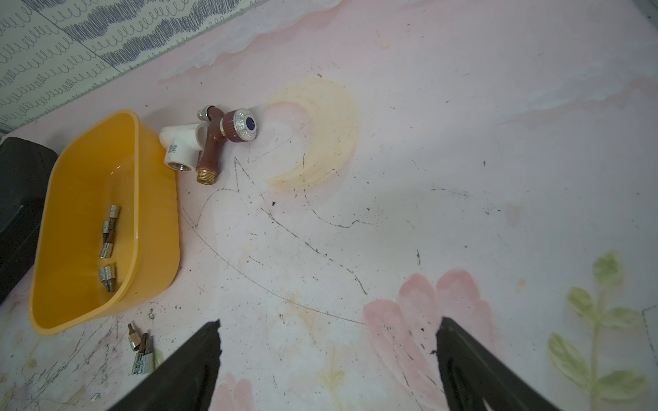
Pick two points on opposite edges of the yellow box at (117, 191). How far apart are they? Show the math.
True size ≈ 23.7 cm
Opposite edges: (98, 317), (130, 111)
Size in pixels = sqrt((130 - 98)^2 + (317 - 111)^2) = 208 px
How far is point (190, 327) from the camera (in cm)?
26.5
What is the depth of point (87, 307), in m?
0.29
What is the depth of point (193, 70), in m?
0.40
